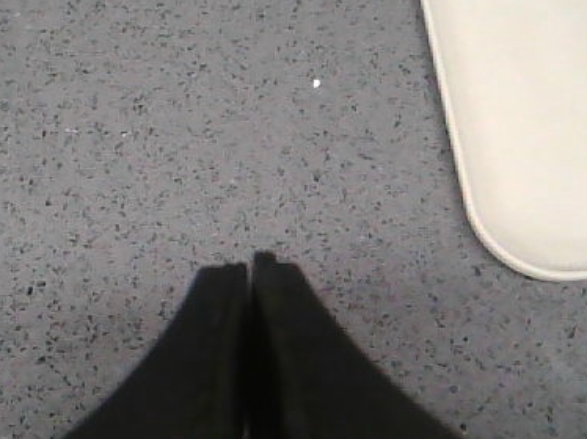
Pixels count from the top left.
For this image, is the camera closer to pixel (35, 68) or not, when compared with pixel (255, 293)? Return a boolean.

false

How far is pixel (71, 19) from me, looking through this camera?

~0.362 metres

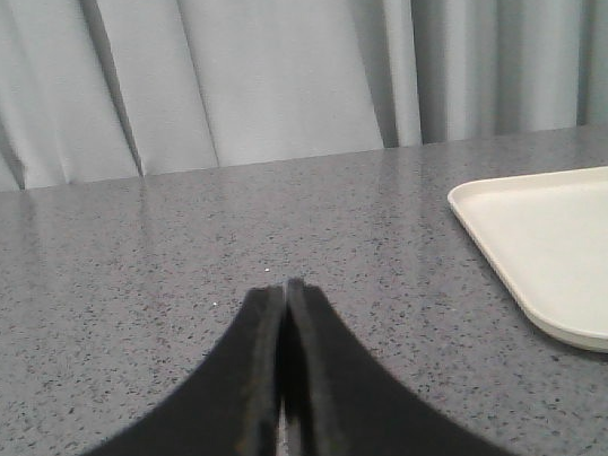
For this image, is the camera closer to pixel (26, 38) or not, when compared with pixel (333, 391)? Return a boolean.

false

How far is pixel (87, 264) from me, looking through this camera?

~0.417 metres

